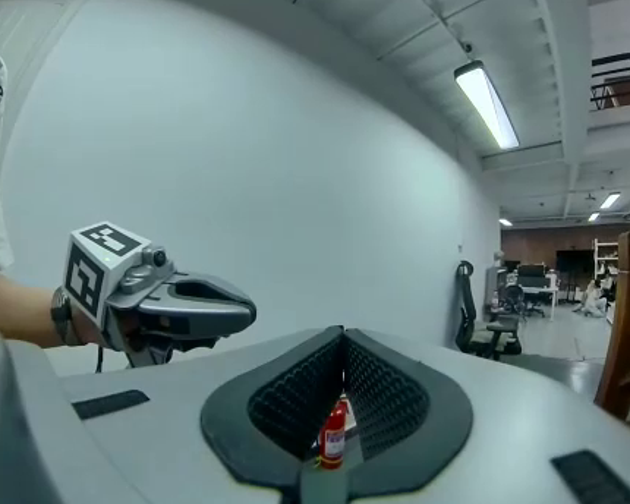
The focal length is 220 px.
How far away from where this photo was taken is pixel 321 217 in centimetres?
103.6

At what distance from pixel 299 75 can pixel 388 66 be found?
34.89 inches

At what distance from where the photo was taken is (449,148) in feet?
5.805

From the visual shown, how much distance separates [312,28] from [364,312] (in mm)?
1688

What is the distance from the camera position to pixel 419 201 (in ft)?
4.875

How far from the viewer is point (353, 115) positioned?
109.9 cm

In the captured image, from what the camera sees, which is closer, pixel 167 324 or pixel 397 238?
pixel 167 324

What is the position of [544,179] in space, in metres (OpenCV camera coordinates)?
(3.962, -1.128, 2.506)

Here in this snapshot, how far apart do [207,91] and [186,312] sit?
912 mm

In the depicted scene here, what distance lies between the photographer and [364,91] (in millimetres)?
1134

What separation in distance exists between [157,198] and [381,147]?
3.976 feet

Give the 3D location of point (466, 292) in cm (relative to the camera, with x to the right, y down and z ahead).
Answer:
(139.0, 41.7, 178.5)

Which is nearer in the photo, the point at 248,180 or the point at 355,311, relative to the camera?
the point at 248,180

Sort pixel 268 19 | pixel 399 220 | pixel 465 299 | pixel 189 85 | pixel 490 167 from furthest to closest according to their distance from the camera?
pixel 490 167 > pixel 465 299 > pixel 399 220 > pixel 268 19 > pixel 189 85

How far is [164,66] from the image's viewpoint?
0.601 meters

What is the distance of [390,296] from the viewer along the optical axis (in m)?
1.346

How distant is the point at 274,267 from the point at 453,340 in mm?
2062

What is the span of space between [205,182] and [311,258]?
0.547 meters

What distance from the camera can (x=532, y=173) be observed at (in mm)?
2462

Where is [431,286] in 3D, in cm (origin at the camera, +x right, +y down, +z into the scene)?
(92.1, 29.8, 163.0)

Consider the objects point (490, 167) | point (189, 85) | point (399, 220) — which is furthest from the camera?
point (490, 167)

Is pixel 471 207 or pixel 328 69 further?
pixel 471 207

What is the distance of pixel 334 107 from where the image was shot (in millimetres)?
1028
